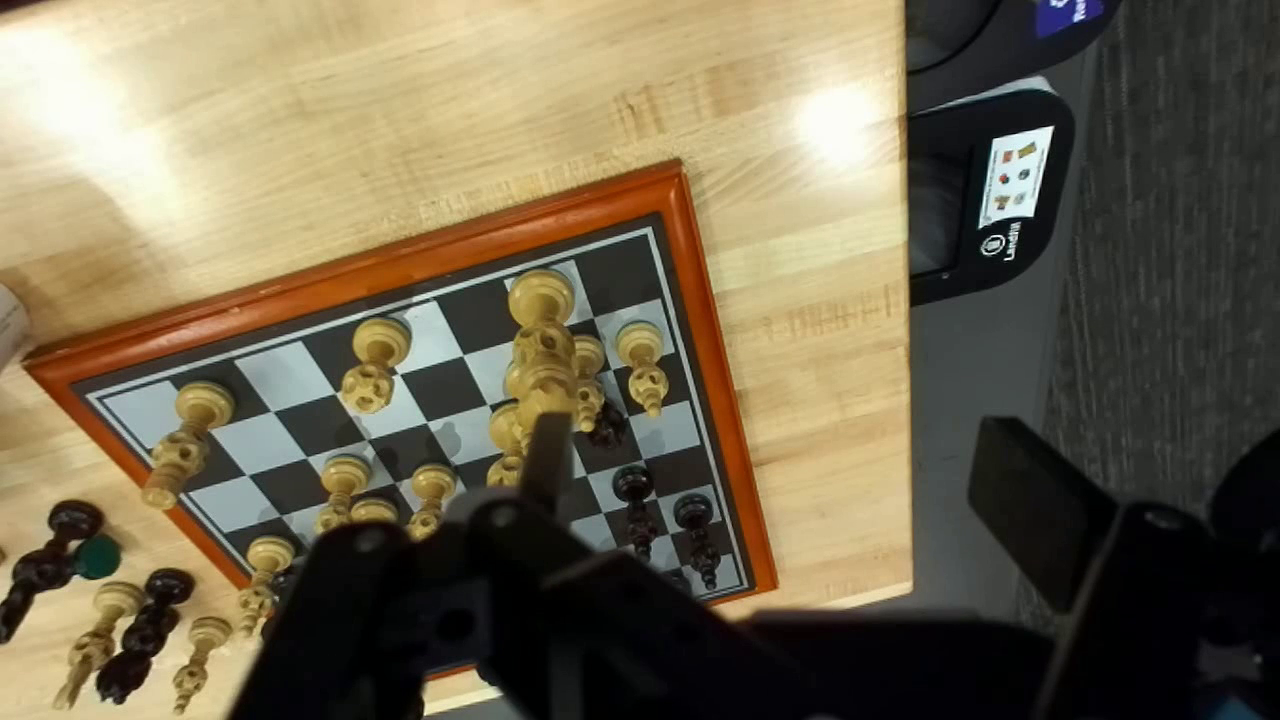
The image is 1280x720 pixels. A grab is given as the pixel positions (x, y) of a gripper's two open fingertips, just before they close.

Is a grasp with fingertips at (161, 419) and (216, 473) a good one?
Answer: Yes

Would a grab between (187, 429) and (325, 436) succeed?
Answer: No

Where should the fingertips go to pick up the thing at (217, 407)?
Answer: [[138, 447], [221, 441]]

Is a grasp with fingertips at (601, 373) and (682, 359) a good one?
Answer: No

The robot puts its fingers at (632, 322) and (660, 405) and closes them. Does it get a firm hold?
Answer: Yes

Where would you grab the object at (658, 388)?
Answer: [[617, 382], [673, 376]]

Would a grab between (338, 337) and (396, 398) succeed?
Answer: Yes

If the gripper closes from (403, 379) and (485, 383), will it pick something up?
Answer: No

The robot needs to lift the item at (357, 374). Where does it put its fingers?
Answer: [[329, 356], [417, 382]]

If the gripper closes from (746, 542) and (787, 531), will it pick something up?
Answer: No

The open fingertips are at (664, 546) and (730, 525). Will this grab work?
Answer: Yes

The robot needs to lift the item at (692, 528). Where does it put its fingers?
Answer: [[673, 545], [722, 531]]

